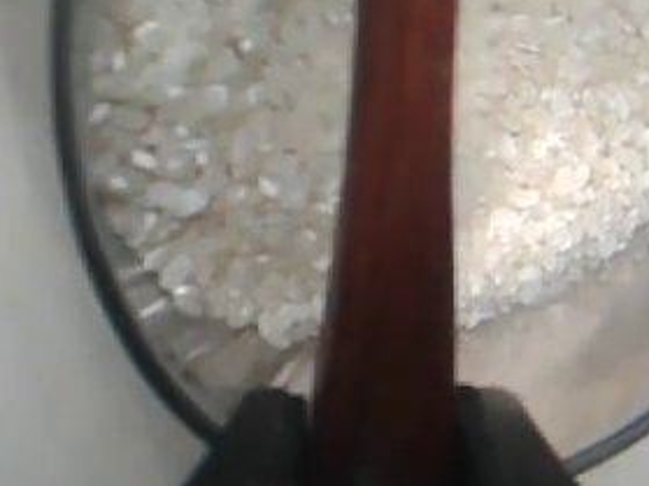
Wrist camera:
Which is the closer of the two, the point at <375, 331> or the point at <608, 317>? Between the point at <375, 331> and the point at <608, 317>, the one closer to the camera is the point at <375, 331>.
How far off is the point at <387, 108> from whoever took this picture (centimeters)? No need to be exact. The z-distance from the camera to the point at <387, 108> is 10 cm.
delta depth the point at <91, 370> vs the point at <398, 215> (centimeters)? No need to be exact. How much farther the point at <91, 370> is than the point at <398, 215> from the camera: 10 cm.
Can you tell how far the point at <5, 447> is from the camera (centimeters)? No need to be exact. Seen from the camera, the point at <5, 447> lies at a depth of 19 cm.
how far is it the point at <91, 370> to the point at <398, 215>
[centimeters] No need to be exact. The Euclidean distance from the point at <91, 370> to the point at <398, 215> measures 11 cm.
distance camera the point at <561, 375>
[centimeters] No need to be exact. From the viewpoint of this photo, the point at <561, 375> is 18 cm away.
